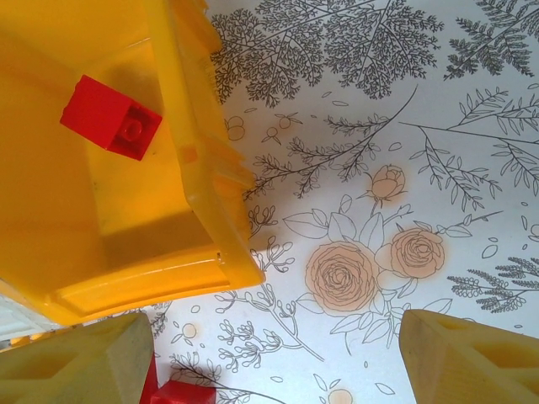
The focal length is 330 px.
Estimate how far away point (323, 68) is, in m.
0.189
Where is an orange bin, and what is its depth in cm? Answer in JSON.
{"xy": [107, 233], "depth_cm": 21.2}
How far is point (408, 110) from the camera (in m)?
0.176
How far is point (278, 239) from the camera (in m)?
0.189
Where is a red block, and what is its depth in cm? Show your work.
Pixel: (113, 121)
Endpoints: (97, 144), (123, 94)
Size in pixels = sqrt((123 - 97)^2 + (144 - 94)^2) = 56 px
Real size ≈ 3.1 cm
Depth = focal length * real size / size in pixels = 330 * 3.1 / 56 = 18.3 cm
